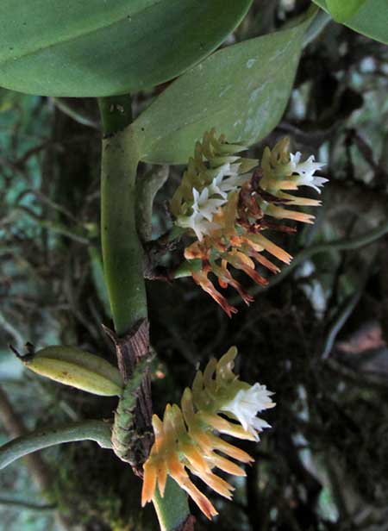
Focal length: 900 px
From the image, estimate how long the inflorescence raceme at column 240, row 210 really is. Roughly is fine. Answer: ~4 cm
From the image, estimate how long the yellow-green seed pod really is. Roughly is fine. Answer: ~2 cm
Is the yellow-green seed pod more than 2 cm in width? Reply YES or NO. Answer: NO
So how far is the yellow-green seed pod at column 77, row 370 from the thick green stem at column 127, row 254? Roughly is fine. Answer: ~3 cm
